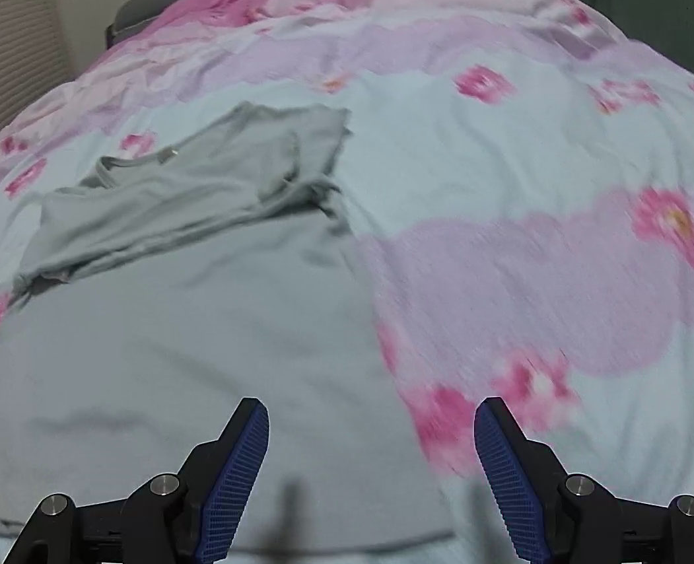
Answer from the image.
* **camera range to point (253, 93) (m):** 0.408
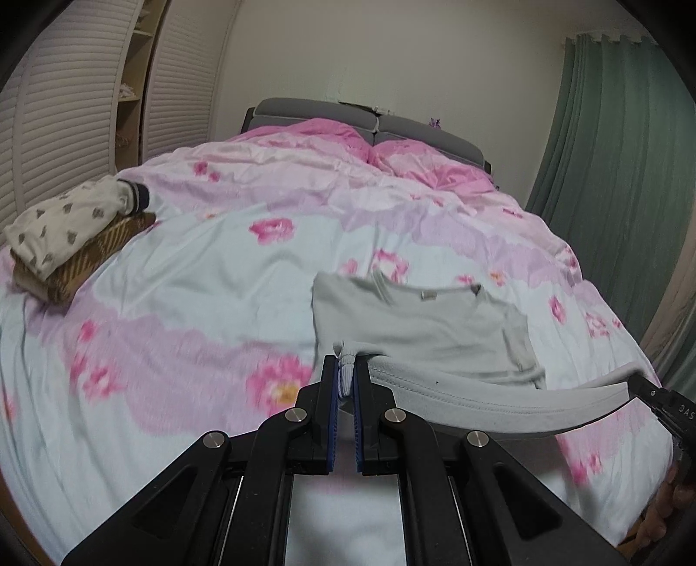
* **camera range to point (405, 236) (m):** 0.445
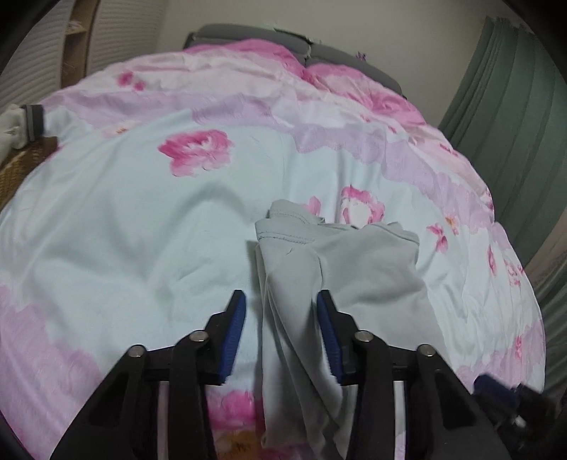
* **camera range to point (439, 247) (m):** 0.229
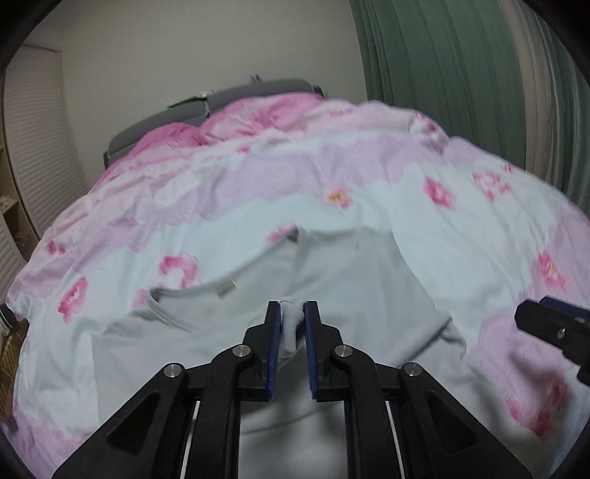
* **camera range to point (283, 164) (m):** 0.354
